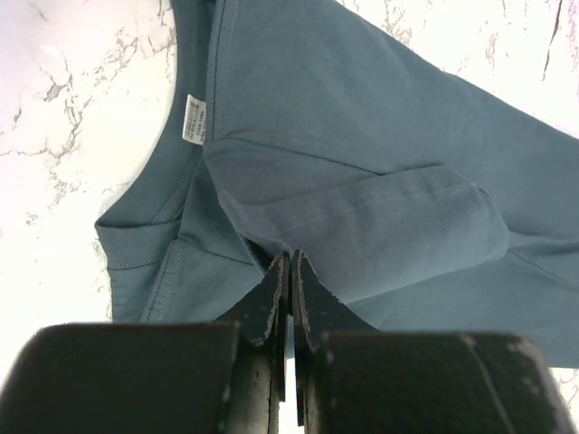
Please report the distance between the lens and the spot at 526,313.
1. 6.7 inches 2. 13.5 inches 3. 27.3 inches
2.

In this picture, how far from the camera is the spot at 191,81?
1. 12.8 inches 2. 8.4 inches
2.

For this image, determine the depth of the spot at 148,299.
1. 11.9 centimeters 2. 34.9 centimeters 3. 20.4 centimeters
3.

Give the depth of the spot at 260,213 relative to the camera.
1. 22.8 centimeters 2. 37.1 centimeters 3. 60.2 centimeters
1.

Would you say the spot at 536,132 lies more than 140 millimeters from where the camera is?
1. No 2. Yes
2.

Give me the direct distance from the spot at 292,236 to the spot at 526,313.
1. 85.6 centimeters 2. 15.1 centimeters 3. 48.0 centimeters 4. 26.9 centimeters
4.

